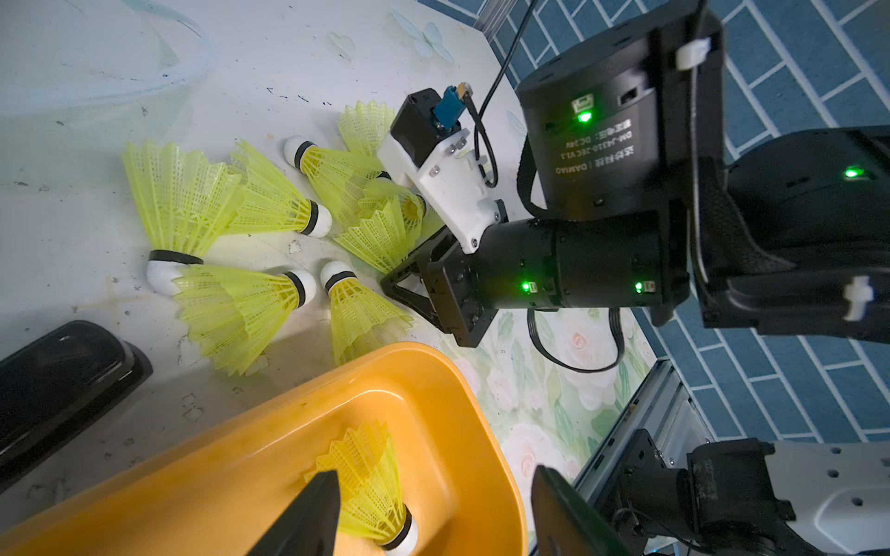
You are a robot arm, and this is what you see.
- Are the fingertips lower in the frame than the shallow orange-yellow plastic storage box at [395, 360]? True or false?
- True.
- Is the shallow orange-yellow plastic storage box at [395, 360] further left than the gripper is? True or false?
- True.
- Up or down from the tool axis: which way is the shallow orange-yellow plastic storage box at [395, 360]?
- Down.
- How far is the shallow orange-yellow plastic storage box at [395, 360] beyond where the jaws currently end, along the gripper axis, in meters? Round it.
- About 0.11 meters.
